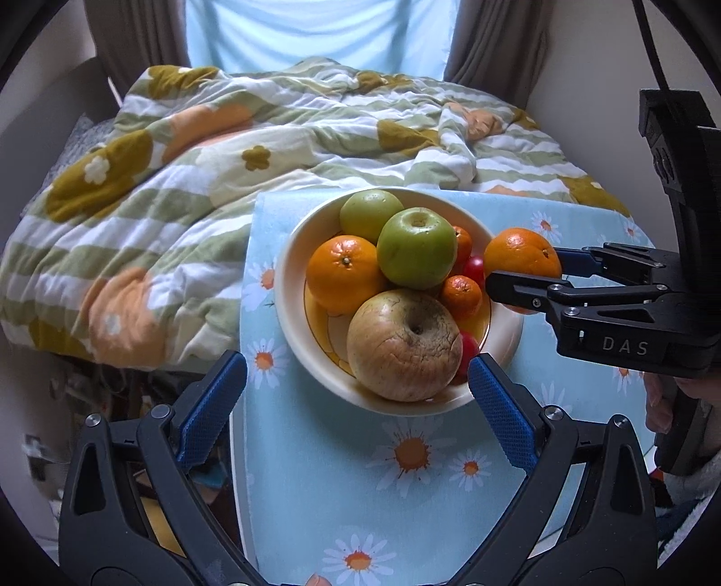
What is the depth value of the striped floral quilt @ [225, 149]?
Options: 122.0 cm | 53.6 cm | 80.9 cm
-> 53.6 cm
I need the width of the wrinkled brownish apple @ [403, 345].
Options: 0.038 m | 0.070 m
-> 0.070 m
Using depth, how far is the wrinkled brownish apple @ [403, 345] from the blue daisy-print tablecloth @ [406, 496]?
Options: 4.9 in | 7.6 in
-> 4.9 in
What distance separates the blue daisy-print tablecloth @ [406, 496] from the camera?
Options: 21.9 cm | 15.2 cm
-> 15.2 cm
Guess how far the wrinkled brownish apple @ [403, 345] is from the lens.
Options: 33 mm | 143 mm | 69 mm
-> 143 mm
